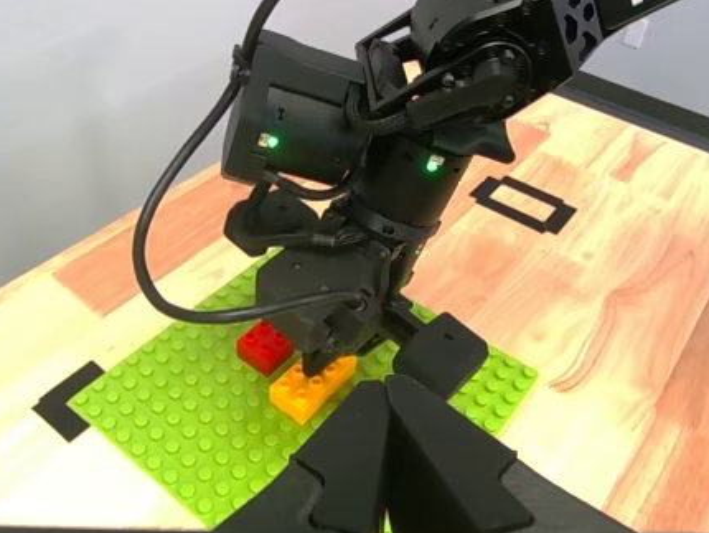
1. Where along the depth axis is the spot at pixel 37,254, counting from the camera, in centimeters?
118.4
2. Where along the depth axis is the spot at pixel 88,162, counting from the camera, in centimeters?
118.8
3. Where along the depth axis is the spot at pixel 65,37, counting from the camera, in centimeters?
103.4
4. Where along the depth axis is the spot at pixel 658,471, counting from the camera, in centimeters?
45.6
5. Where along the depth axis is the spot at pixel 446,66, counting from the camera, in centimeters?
31.6
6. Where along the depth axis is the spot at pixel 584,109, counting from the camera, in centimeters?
85.1
